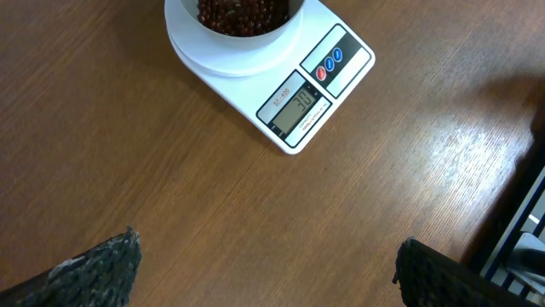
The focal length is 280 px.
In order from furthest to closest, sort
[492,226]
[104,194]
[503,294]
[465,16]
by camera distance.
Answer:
1. [465,16]
2. [492,226]
3. [104,194]
4. [503,294]

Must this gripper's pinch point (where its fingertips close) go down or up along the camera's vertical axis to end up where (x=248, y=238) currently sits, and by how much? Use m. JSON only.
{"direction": "down", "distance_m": 0.057}

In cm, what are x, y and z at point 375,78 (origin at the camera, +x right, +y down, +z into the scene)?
(12.2, -8.9, 32.7)

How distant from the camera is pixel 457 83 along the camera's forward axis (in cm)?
33.2

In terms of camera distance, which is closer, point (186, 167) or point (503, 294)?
point (503, 294)

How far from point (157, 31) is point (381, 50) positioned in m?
0.266

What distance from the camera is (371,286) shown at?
11.76 inches

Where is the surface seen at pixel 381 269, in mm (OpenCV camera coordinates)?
(118, 127, 301)

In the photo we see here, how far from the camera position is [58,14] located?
31.5cm

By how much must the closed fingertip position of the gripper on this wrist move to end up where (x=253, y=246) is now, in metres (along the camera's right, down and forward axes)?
(-0.020, 0.065, 0.201)

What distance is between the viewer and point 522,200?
303 mm

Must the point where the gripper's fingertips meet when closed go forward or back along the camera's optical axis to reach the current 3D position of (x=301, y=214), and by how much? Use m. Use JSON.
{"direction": "forward", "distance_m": 0.208}

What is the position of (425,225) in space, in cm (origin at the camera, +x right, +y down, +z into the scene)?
(17.2, 8.1, 31.0)

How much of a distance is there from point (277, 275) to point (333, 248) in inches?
2.65

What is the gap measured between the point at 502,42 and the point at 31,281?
18.63 inches

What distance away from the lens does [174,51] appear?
318 millimetres

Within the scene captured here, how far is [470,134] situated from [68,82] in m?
0.468

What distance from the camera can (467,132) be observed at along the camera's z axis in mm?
326

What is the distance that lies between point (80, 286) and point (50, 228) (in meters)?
0.292

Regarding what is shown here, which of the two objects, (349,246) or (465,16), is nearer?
(349,246)

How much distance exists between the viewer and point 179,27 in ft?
0.920

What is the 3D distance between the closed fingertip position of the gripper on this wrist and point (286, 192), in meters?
0.211

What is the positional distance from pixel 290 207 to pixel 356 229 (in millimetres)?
77

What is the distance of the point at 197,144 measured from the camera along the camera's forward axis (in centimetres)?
30.6

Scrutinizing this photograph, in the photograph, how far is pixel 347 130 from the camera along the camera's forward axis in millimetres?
317

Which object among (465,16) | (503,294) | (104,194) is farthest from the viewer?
(465,16)

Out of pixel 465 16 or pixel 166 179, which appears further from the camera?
pixel 465 16
